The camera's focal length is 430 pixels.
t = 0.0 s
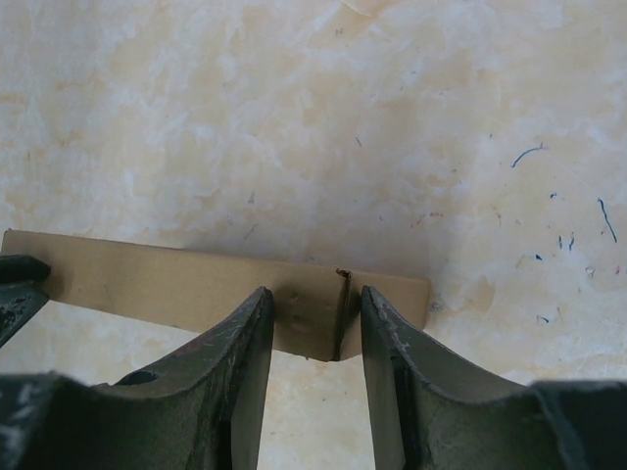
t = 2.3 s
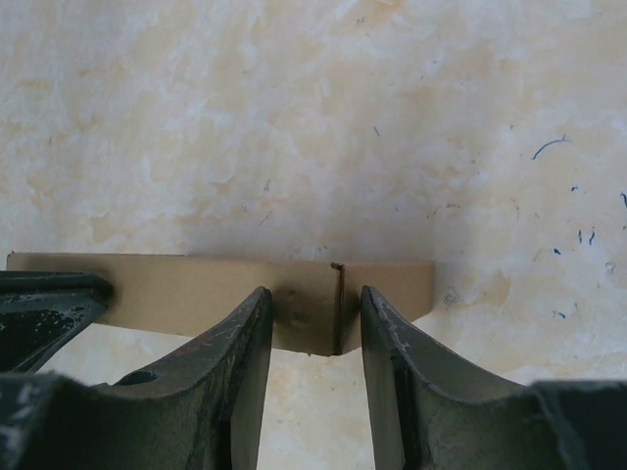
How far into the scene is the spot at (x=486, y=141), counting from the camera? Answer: 9.8 inches.
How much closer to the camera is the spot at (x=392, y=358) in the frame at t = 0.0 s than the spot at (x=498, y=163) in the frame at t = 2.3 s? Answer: 6.2 inches.
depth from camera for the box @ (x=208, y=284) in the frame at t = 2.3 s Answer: 6.5 inches.
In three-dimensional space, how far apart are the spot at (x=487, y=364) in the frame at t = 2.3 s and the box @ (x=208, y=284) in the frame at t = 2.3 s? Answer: 6.5 inches.
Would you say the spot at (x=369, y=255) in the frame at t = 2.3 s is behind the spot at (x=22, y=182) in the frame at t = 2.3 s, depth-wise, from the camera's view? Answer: No.
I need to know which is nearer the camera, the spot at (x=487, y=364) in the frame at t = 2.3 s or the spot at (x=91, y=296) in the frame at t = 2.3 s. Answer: The spot at (x=91, y=296) in the frame at t = 2.3 s.
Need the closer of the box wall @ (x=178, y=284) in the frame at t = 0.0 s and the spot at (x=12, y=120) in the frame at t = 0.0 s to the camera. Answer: The box wall @ (x=178, y=284) in the frame at t = 0.0 s.
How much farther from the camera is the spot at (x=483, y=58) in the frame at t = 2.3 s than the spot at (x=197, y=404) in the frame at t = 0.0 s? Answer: 7.6 inches.
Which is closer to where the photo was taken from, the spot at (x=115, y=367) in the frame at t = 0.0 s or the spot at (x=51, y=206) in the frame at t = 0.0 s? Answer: The spot at (x=115, y=367) in the frame at t = 0.0 s.
